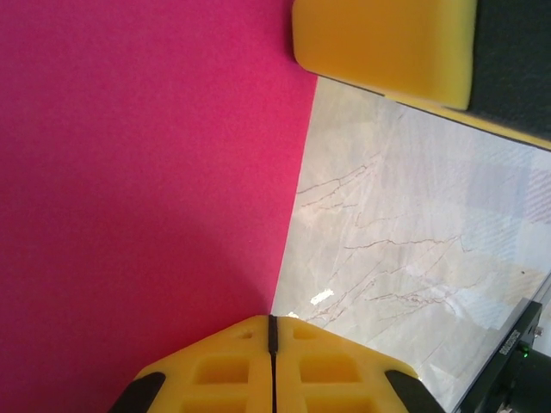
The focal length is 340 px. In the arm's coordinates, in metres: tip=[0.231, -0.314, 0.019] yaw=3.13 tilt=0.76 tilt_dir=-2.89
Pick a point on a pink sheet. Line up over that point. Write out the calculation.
Pink sheet: pixel (153, 115)
Where the gripper would land: (265, 330)
Error right in the image ≈ -0.027 m
Error up in the image ≈ 0.059 m
Image right, in the arm's axes = (cos(yaw), sin(yaw)) = (cos(3.13), sin(3.13)) = (-1.000, 0.012)
Image up, in the arm's axes = (-sin(yaw), cos(yaw)) = (-0.012, -1.000)
Move = error right * image right + error up * image up = -0.027 * (-1.000, 0.012) + 0.059 * (-0.012, -1.000) = (0.026, -0.059) m
New position = tip + move = (0.231, -0.314) + (0.026, -0.059) = (0.257, -0.373) m
Length of the move = sqrt(0.026^2 + (-0.059)^2) = 0.064 m
Lined up before moving (within 0.02 m)? 0.064 >= 0.02, so no
